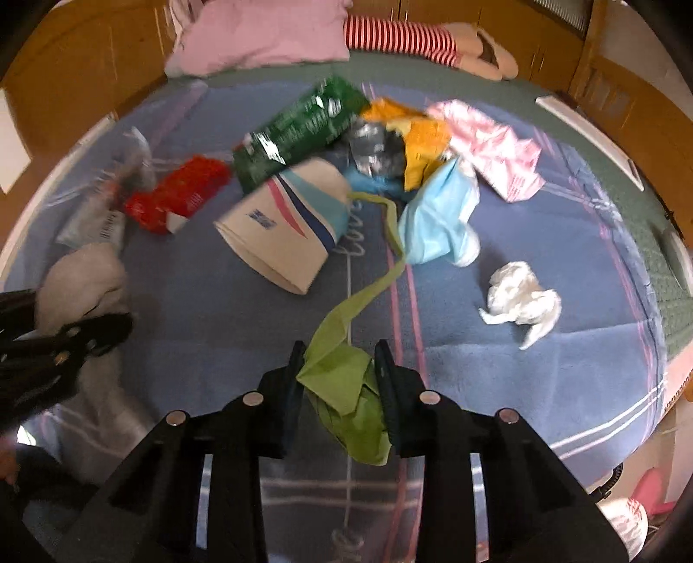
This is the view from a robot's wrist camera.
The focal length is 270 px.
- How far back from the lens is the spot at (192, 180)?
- 0.217 meters.
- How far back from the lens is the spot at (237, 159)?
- 0.224 meters.
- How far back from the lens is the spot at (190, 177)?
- 0.219 meters.
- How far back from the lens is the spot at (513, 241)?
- 0.218 meters.
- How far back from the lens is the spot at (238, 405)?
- 0.073 meters.
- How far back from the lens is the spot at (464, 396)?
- 0.148 meters.
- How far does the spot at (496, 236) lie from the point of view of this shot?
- 0.219 meters.
